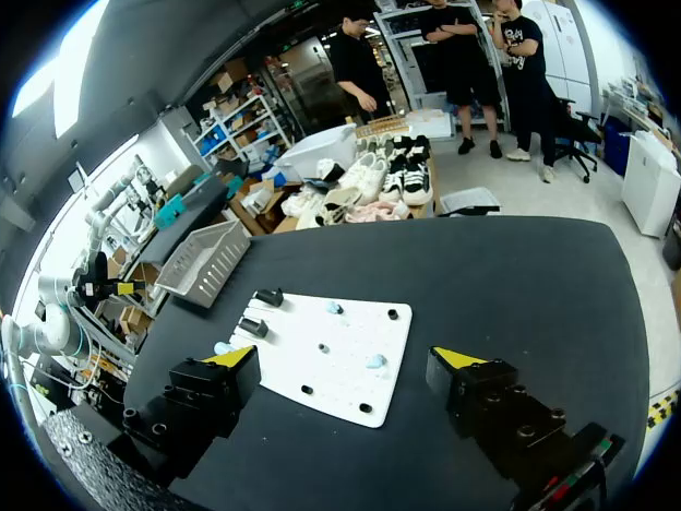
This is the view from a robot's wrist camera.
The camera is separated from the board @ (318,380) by 25.9 cm.
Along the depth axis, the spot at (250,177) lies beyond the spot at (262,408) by 309.7 cm.
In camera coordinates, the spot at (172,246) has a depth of 113.1 cm.
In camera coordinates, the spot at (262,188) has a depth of 193.8 cm.
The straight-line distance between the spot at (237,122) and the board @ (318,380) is 405.3 cm.
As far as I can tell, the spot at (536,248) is 25.3 cm from the camera.
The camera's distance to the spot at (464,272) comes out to 28.7 cm.
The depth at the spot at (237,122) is 308.5 cm.
